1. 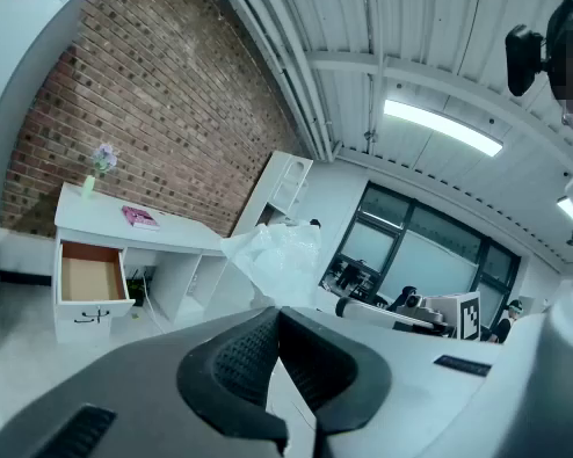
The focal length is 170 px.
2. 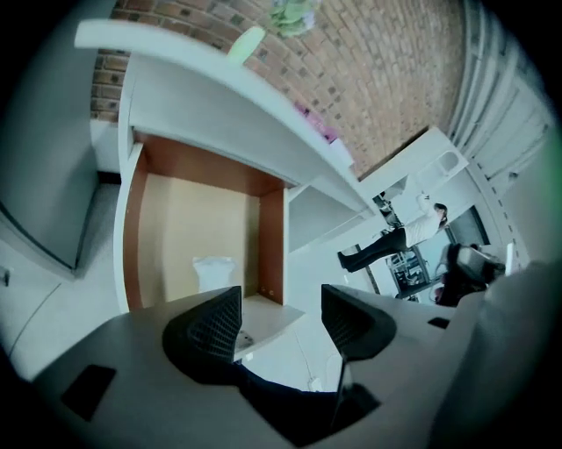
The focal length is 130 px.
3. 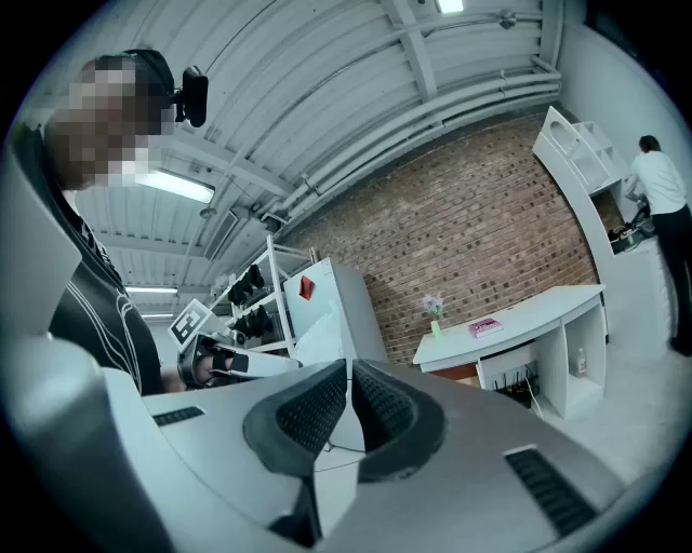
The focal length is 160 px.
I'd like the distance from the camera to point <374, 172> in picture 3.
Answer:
About 5.9 ft.
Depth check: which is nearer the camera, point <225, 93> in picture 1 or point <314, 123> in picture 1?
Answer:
Point <225, 93> in picture 1.
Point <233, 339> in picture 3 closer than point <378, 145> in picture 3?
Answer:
Yes.
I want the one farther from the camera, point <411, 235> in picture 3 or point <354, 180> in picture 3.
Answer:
Point <354, 180> in picture 3.
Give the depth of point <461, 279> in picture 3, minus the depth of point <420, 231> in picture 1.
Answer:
-6.0 ft.
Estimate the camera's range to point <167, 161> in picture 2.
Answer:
About 0.6 ft.
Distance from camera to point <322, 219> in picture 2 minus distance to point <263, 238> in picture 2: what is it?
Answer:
About 1.6 ft.
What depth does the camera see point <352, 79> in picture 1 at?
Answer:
About 5.5 ft.
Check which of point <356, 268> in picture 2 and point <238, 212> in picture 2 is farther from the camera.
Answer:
Point <356, 268> in picture 2.
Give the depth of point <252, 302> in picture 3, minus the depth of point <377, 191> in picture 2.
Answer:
1.1 ft.
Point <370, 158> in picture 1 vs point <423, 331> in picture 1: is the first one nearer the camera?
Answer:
No.
